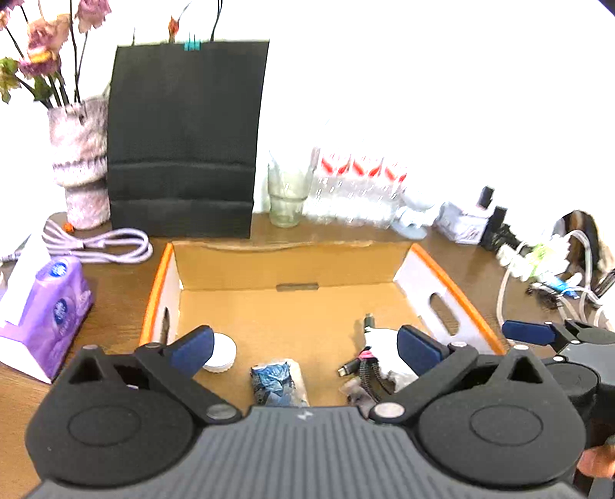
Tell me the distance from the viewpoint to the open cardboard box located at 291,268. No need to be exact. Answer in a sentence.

Its depth is about 367 mm.

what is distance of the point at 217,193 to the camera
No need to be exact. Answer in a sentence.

The point at 217,193 sits about 426 mm away.

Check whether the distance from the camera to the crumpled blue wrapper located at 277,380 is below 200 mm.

No

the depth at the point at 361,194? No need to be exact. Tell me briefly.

Maybe 540 mm.

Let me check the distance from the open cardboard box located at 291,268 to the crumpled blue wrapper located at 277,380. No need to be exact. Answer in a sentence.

My estimate is 160 mm.

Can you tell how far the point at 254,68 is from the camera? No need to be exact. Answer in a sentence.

That's 336 mm.

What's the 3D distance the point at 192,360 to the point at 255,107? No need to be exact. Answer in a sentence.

I get 364 mm.

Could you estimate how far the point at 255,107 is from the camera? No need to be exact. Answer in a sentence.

The depth is 366 mm.

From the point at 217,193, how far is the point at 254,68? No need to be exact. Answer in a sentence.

The distance is about 199 mm.

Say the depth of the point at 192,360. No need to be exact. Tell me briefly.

Roughly 109 mm.

